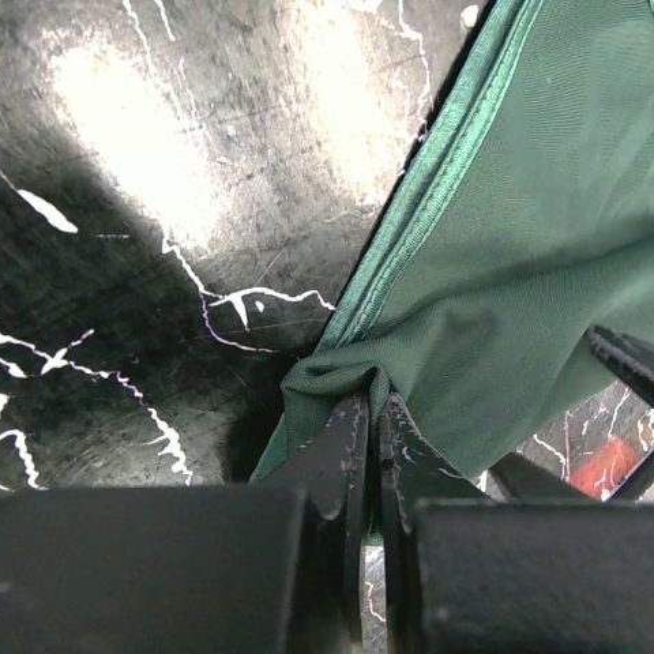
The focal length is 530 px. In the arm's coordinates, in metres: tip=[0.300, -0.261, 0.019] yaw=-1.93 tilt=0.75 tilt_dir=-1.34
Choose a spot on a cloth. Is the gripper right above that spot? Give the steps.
Cloth: pixel (568, 190)
Where the gripper would land: (378, 400)
Gap right in the picture ≈ 0.081 m
Gap up in the picture ≈ 0.049 m
Picture right, in the arm's axes = (cos(yaw), sin(yaw)) = (cos(-1.93), sin(-1.93)) = (-0.352, -0.936)
Picture up, in the arm's axes = (-sin(yaw), cos(yaw)) = (0.936, -0.352)
Move = gap right · picture right + gap up · picture up = 0.081 · (-0.352, -0.936) + 0.049 · (0.936, -0.352) = (0.017, -0.093) m
Target = tip + move = (0.300, -0.261) + (0.017, -0.093) = (0.317, -0.354) m
Length of the move = √(0.017² + (-0.093)²) = 0.095 m
Lined up (within 0.02 m)? 0.095 ≥ 0.02, so no
